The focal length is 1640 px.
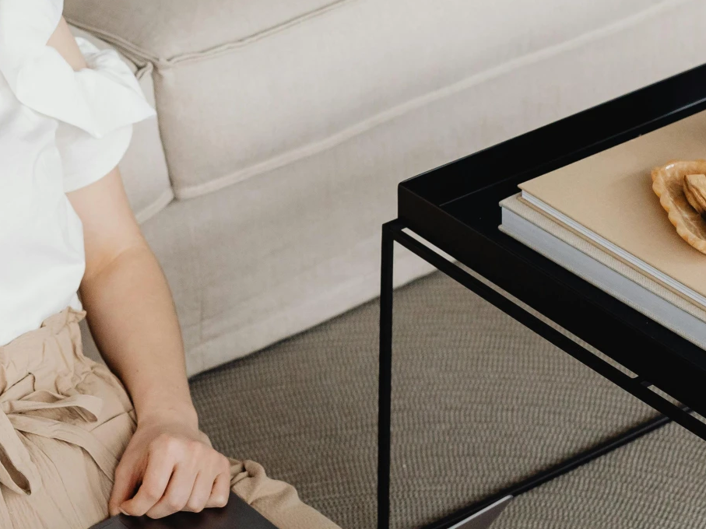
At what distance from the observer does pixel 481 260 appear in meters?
1.37

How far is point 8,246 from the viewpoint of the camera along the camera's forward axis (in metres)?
1.29

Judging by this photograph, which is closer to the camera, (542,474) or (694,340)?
(694,340)

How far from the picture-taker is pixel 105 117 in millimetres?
1370

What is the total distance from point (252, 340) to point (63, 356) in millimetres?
575

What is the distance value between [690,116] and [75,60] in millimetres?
552

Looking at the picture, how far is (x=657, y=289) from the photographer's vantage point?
1.26m

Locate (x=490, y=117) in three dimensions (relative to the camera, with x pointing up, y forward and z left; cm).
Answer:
(18, 199, -17)

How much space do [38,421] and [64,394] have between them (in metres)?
0.05

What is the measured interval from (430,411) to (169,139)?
17.8 inches

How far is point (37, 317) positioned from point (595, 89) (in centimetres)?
97

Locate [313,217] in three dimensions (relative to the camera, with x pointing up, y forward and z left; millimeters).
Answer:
(54, 1893, 46)

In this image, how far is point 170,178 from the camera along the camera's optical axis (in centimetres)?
172

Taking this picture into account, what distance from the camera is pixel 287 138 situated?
1.77 m

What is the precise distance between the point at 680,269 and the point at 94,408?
1.58 ft

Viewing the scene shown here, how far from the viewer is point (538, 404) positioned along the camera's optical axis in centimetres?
190

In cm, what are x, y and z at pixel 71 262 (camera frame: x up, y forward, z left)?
(0, 135, 23)

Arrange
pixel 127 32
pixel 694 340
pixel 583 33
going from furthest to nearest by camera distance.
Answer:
1. pixel 583 33
2. pixel 127 32
3. pixel 694 340

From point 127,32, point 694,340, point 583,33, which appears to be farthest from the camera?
point 583,33

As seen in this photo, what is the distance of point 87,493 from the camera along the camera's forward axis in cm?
132

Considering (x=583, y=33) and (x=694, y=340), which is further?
(x=583, y=33)

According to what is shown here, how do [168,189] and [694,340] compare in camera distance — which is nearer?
[694,340]

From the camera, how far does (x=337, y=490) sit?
5.83 ft
